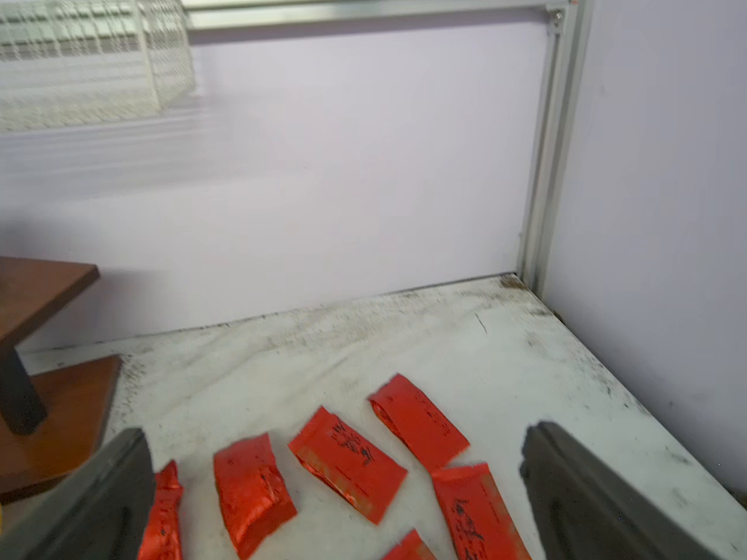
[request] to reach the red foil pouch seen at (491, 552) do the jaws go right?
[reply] yes
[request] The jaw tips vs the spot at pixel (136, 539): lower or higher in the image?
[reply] higher
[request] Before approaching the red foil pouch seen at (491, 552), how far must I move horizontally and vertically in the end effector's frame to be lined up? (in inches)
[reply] right: 4.6in; down: 10.0in
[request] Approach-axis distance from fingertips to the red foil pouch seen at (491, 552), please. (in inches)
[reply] 4.0in
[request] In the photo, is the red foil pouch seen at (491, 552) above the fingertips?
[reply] no
